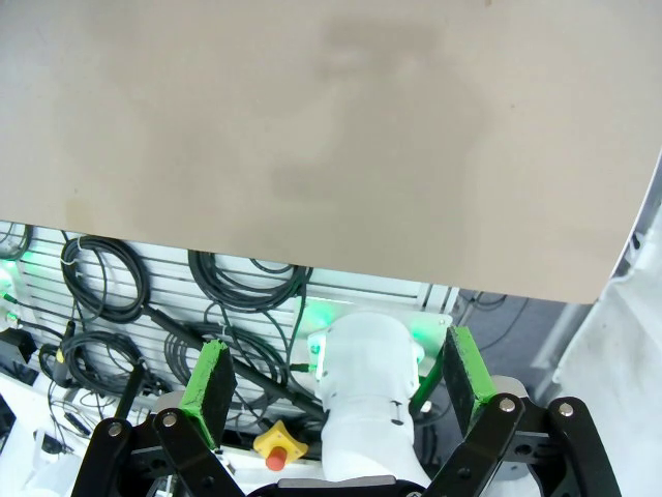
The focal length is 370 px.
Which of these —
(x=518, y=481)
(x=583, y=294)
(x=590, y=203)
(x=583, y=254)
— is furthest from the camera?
(x=518, y=481)

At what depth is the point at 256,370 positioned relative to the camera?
0.622 meters

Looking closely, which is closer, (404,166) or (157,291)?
(404,166)

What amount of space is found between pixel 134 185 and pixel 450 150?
29.1cm

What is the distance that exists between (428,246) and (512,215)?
8.4 centimetres

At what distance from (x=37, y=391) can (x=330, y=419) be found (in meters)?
0.851

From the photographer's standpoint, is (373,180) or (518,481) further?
(518,481)

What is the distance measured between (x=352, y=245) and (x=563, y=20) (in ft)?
0.918

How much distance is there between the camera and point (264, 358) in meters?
0.622

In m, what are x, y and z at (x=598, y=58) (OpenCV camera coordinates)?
(0.230, -0.171, 0.231)

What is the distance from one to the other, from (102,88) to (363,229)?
0.279m

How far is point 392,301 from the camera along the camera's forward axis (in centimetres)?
54.9

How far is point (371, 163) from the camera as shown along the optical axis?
11.90 inches

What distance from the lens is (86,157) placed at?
0.311 m

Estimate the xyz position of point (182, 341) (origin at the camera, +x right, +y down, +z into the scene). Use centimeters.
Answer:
(-26.7, 15.0, 62.6)

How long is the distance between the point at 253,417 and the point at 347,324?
1.114 feet

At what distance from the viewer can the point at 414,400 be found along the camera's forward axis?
0.536 meters

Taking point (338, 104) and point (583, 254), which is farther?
point (583, 254)

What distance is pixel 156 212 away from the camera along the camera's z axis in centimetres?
33.9

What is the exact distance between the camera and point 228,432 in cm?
75.2

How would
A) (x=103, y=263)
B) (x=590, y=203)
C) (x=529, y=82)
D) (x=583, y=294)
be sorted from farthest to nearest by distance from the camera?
(x=103, y=263) > (x=583, y=294) > (x=590, y=203) > (x=529, y=82)

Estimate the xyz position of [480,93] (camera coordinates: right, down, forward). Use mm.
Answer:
(119, -131, 264)

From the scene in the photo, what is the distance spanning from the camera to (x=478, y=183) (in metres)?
0.303
